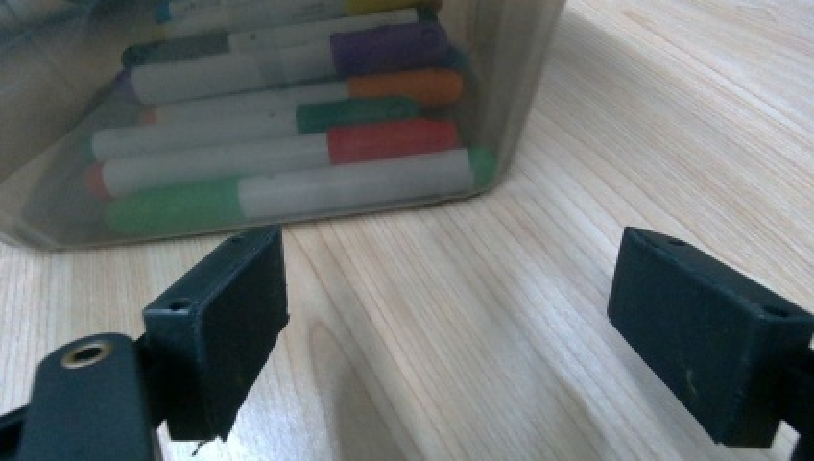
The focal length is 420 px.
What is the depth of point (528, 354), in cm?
12.0
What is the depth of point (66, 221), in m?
0.147
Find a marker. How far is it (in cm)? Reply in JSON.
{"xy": [369, 187], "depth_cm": 15.2}
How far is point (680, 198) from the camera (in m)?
0.152
